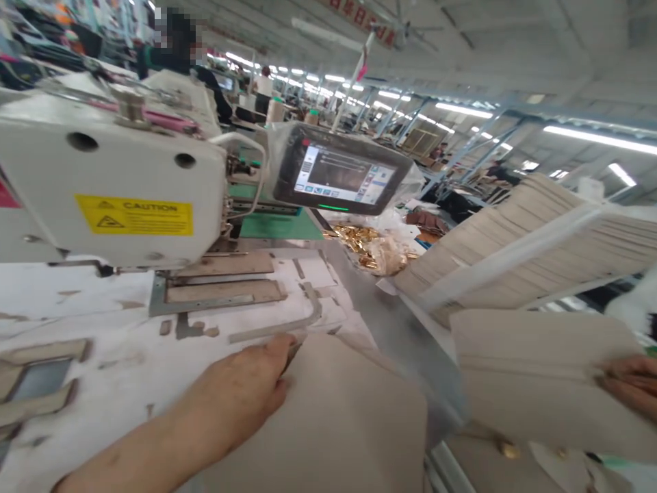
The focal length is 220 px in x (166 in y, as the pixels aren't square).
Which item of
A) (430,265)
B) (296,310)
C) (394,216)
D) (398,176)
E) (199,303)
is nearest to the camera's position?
(199,303)

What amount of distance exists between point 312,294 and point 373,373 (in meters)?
0.170

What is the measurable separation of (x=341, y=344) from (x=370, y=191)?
1.075ft

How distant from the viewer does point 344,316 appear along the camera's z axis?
1.180 ft

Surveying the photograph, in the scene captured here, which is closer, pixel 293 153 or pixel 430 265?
pixel 293 153

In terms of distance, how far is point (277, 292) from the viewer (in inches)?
13.06

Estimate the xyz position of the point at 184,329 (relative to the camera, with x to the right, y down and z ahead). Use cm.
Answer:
(-17.7, 13.6, 26.3)

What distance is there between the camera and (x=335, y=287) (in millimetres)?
415

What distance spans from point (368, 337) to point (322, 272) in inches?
6.86

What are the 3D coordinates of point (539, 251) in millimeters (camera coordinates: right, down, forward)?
(300, 9, 319)

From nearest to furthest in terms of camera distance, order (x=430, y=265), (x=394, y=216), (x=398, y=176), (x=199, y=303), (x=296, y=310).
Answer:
(x=199, y=303), (x=296, y=310), (x=398, y=176), (x=430, y=265), (x=394, y=216)

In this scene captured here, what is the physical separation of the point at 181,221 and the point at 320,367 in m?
0.270

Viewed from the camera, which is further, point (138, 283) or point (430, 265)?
point (430, 265)

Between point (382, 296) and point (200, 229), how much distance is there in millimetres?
433

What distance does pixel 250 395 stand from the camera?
0.162 metres

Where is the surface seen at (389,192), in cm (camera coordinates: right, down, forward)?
(11.0, -13.1, 40.0)

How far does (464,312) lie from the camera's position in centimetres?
34.9

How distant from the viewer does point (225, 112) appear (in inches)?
65.55

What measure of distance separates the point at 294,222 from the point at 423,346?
1.660ft

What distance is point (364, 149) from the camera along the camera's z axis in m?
0.321

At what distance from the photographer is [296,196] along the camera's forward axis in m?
0.347

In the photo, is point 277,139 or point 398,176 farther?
point 398,176

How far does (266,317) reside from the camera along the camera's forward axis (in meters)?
0.314
